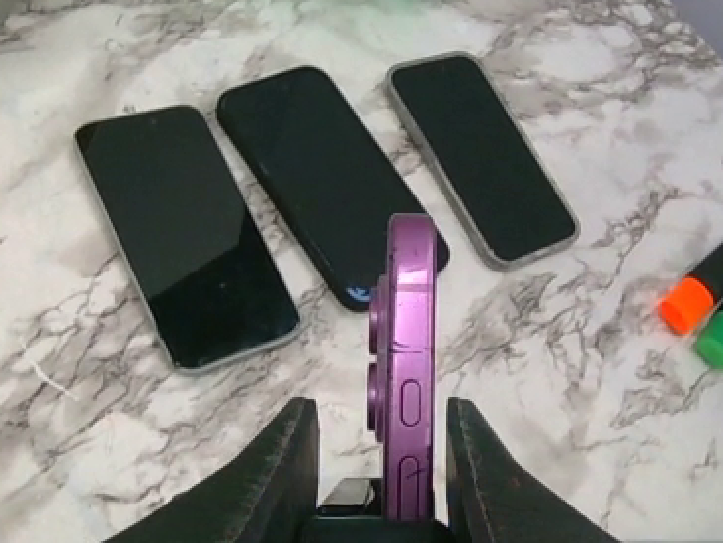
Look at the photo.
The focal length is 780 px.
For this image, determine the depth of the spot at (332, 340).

Roughly 16.2 in.

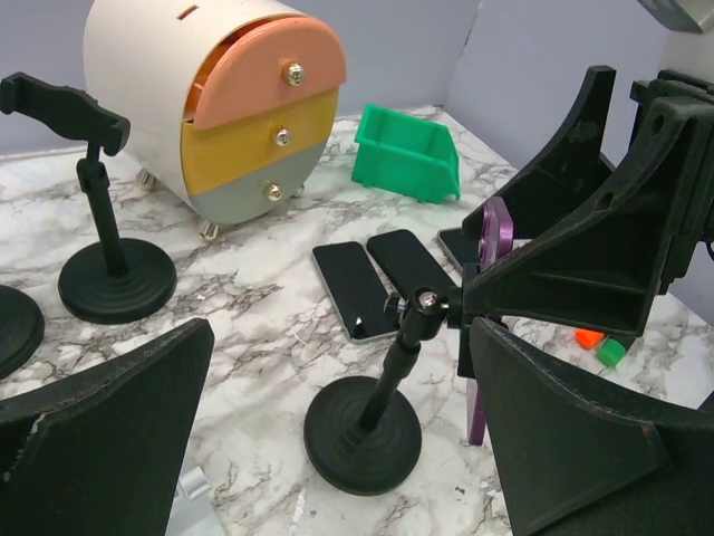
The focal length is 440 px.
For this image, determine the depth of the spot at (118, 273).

Roughly 17.7 in.

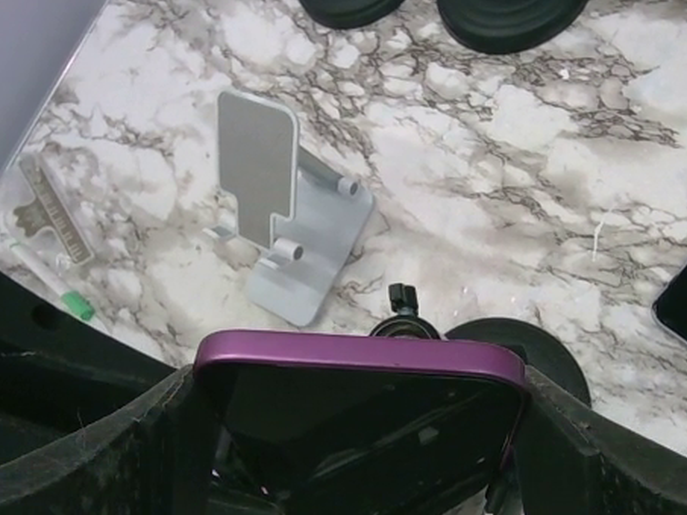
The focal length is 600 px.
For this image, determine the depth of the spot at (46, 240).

Roughly 22.2 in.

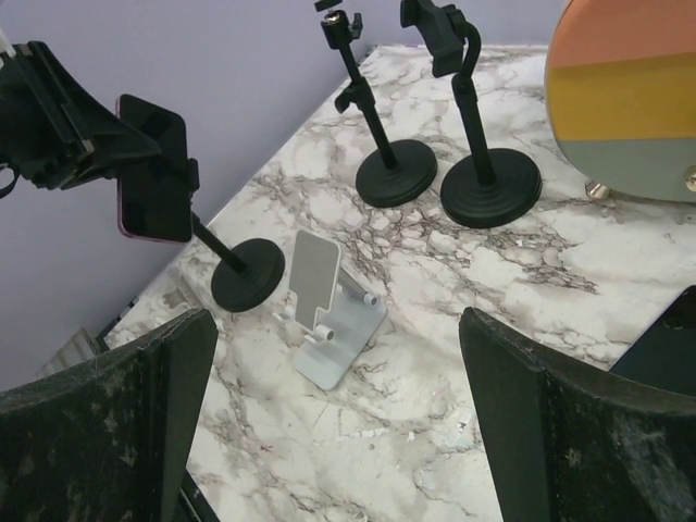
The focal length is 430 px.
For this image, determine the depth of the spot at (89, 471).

Roughly 3.1 in.

